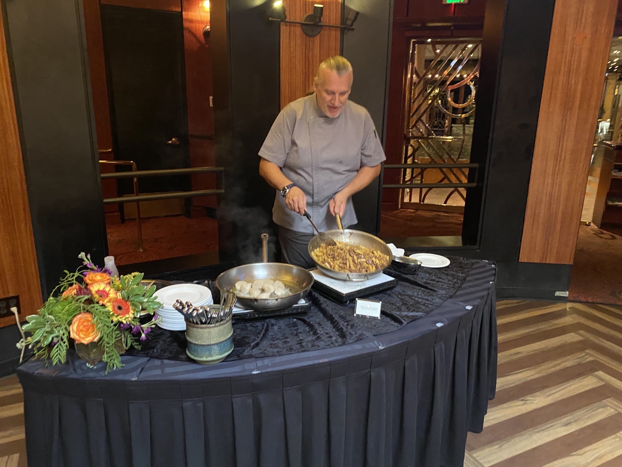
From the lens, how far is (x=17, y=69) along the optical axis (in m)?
2.22

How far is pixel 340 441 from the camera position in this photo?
50.8 inches

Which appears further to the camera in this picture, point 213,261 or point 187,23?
point 187,23

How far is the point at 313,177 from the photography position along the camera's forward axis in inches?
85.4

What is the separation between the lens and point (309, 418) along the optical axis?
1.26 m

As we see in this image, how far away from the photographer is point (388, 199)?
6414 mm

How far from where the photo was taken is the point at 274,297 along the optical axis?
1333mm

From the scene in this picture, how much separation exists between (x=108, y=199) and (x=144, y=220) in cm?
293

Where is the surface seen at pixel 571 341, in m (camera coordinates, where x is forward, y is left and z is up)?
(2.98, -1.78, -0.74)

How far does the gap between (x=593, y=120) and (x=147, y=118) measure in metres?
4.51

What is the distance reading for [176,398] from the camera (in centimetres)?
113

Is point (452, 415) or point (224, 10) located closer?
point (452, 415)

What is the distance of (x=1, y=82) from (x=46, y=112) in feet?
0.75

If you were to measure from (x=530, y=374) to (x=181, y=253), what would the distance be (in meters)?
3.15

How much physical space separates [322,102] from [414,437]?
4.75 feet

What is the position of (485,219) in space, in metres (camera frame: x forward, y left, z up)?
(3.57, -1.43, 0.11)

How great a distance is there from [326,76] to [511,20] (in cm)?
211

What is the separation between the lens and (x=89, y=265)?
1161 millimetres

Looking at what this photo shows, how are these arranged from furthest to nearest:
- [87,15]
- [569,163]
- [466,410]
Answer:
[87,15]
[569,163]
[466,410]

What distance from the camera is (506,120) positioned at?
3.37 meters

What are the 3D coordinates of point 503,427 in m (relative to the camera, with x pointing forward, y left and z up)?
(2.12, -0.94, -0.94)

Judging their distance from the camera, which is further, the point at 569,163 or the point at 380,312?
the point at 569,163

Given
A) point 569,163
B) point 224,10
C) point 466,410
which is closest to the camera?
point 466,410
